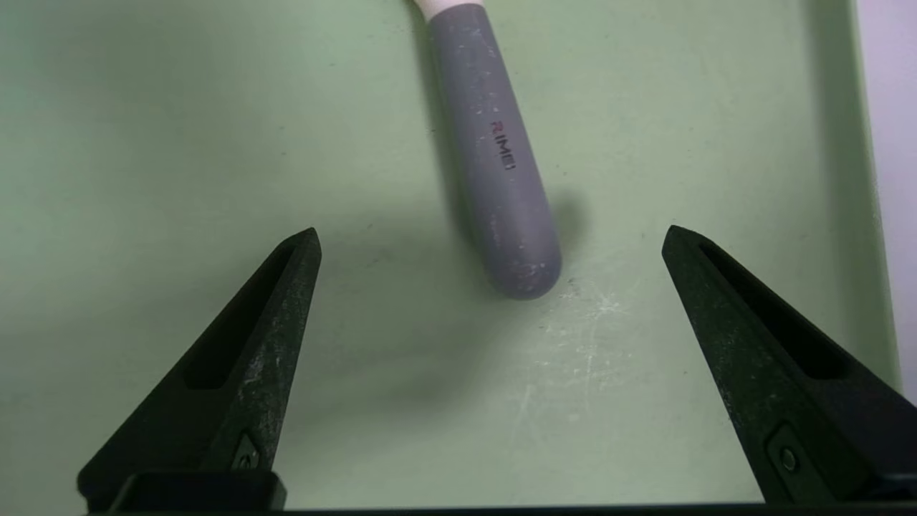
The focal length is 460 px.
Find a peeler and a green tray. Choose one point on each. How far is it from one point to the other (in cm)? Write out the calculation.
Peeler: pixel (493, 158), depth ≈ 12.8 cm
Green tray: pixel (179, 143), depth ≈ 13.4 cm
Gap across the image ≈ 9.1 cm
Depth gap = 13.4 − 12.8 = 0.6 cm
Total distance = √(gap across the image² + depth gap²) = √(9.1² + 0.6²) = 9.1 cm
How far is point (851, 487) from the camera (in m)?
0.06
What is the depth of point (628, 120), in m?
0.15
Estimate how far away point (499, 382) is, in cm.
15.5
